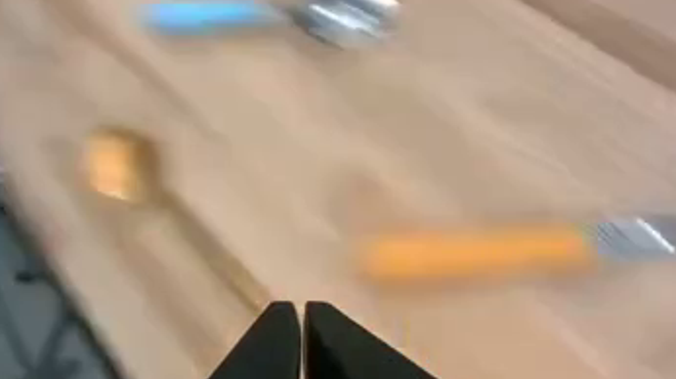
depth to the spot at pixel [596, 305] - 229 mm
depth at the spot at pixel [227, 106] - 333 mm
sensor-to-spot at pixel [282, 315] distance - 98 mm
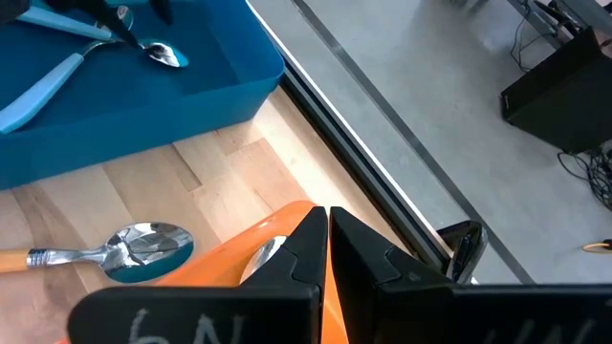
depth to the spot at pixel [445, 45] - 2114 mm
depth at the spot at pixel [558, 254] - 1581 mm
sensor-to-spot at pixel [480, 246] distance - 273 mm
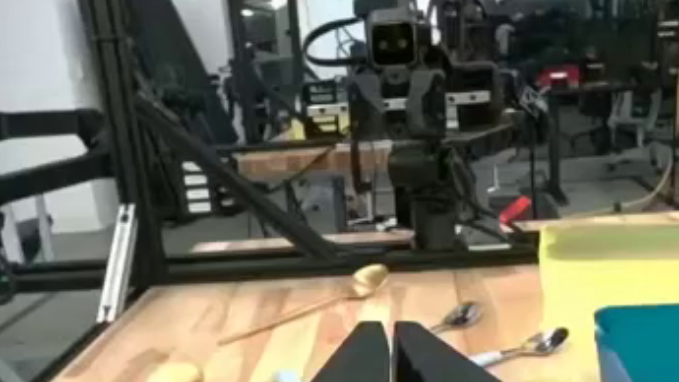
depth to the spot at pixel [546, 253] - 568 mm
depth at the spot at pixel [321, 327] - 613 mm
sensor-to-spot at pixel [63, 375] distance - 565 mm
